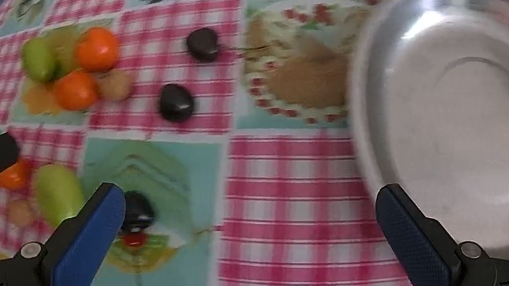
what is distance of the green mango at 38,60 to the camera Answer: around 23 cm
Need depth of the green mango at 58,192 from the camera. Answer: around 17 cm
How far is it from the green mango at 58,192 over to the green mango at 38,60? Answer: around 14 cm
